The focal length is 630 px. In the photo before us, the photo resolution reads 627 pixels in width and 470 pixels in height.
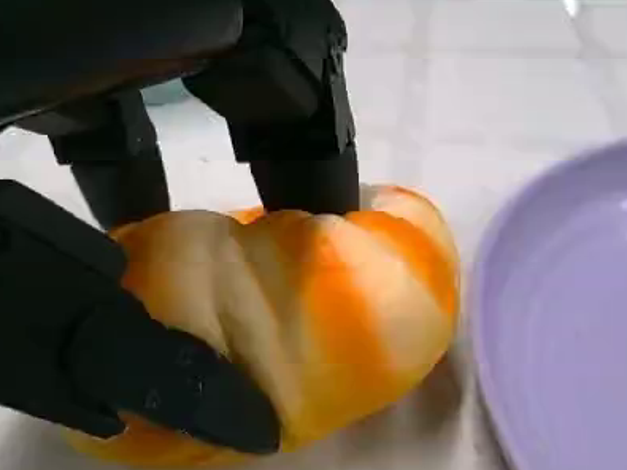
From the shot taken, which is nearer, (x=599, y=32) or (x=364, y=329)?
(x=364, y=329)

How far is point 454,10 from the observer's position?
37.9 cm

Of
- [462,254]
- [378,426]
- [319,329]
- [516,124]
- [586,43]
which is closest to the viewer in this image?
[319,329]

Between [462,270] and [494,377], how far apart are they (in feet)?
0.202

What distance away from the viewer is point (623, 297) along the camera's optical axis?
189 millimetres

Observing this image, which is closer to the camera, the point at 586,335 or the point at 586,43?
the point at 586,335

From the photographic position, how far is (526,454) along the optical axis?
0.469 feet

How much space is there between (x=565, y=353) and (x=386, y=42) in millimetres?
223

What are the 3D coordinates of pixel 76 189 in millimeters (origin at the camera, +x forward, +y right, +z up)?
(252, -99, 19)

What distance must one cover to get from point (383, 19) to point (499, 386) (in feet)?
0.897

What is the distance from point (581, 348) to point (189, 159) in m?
0.165

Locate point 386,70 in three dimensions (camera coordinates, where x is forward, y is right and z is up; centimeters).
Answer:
(31.9, 3.6, 8.4)

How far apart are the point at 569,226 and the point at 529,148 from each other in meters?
0.071

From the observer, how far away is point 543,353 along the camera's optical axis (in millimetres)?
172

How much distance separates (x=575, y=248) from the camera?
0.648 ft

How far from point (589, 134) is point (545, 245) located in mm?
100

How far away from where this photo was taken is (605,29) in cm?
35.2

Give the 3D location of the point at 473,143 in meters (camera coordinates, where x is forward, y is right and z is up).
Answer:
(0.266, 0.066, 0.038)

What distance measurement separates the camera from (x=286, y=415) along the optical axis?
123 mm

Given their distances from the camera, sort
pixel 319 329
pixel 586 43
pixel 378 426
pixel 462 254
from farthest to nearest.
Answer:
pixel 586 43, pixel 462 254, pixel 378 426, pixel 319 329

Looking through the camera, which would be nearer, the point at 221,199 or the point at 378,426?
the point at 378,426

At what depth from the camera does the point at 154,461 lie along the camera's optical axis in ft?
0.448

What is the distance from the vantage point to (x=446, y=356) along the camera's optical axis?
0.596ft
